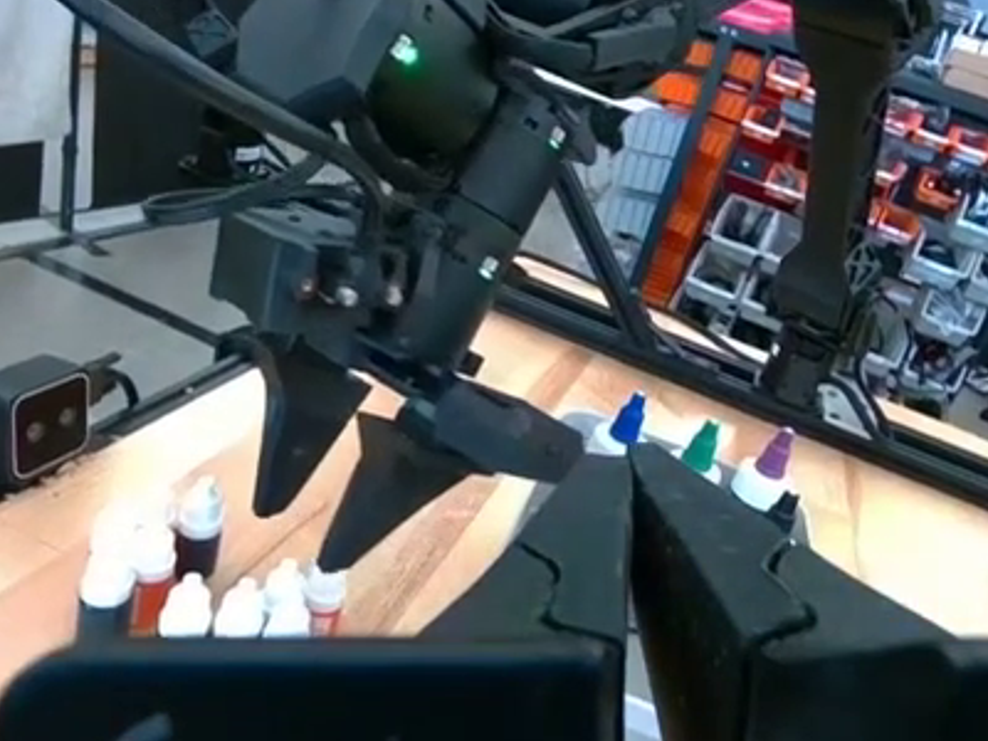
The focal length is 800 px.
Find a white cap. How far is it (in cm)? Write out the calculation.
Pixel: (201, 514)
Opposite edges: (200, 477), (200, 539)
Apparent size = 539 - 477 = 62 px
Actual size: about 2.7 cm
Distance = focal length * actual size / apparent size = 800 * 2.7 / 62 = 34.8 cm
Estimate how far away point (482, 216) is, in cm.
30.5
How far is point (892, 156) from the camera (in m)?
2.175
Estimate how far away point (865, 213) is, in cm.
61.3
